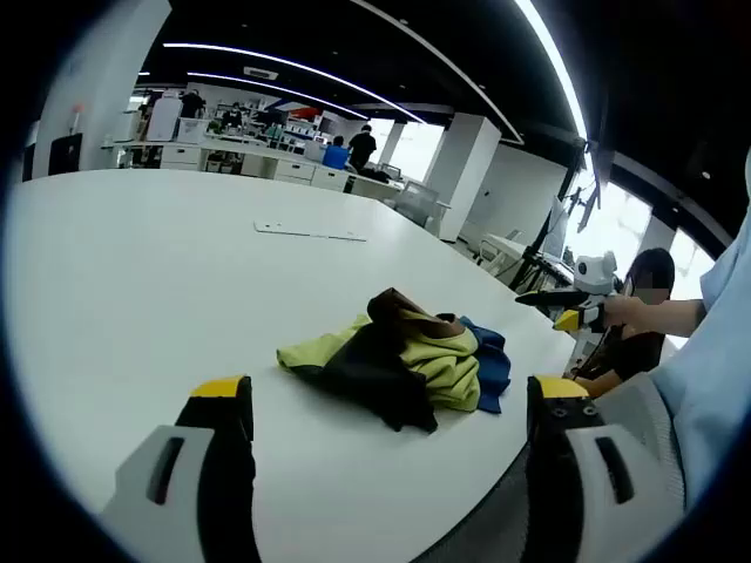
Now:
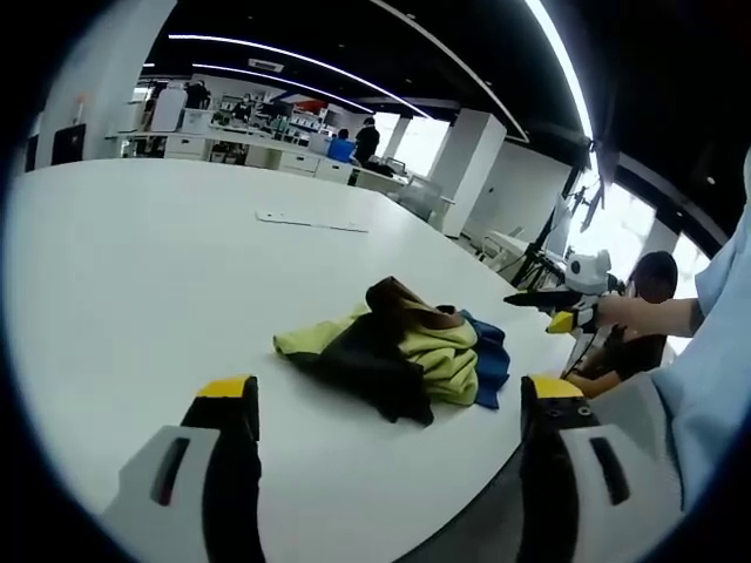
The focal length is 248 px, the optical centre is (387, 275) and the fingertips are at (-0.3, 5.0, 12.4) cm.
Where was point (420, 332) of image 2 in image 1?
[421, 341]
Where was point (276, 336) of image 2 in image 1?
[279, 349]
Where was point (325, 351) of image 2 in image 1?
[329, 363]
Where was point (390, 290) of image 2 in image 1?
[390, 301]
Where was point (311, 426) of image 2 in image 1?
[316, 436]
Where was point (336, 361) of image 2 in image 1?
[339, 373]
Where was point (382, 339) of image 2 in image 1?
[383, 349]
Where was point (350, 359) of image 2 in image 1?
[353, 370]
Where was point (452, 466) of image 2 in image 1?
[457, 471]
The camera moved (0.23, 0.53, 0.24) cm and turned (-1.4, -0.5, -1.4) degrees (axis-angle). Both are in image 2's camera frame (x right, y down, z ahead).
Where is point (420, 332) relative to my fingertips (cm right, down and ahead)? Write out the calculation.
Match in image 1: (421, 341)
Lens distortion: small
With the camera's turn undone = (421, 341) rotated by (1.4, 0.5, 1.4) degrees = (421, 335)
Parallax in y = 335 - 332 = 3 px, too small to triangulate
Depth by eye ~ 26.3 cm
Right of the camera ~ 3.7 cm
Down from the camera ~ 6.2 cm
From the fingertips = (right, down, depth) - fingertips = (3.7, 6.2, 26.3) - (-0.3, 5.0, 12.4) = (4.0, 1.2, 13.9) cm
Would the fingertips close on that exact spot? no
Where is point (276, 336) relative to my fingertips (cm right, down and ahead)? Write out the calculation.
Match in image 1: (279, 349)
Lens distortion: small
With the camera's turn undone = (279, 349) rotated by (1.4, 0.5, 1.4) degrees = (281, 340)
Parallax in x = 281 - 276 = 5 px, too small to triangulate
Depth by eye ~ 22.6 cm
Right of the camera ~ -11.1 cm
Down from the camera ~ 6.1 cm
From the fingertips = (right, down, depth) - fingertips = (-11.1, 6.1, 22.6) - (-0.3, 5.0, 12.4) = (-10.8, 1.1, 10.2) cm
Would the fingertips close on that exact spot? no
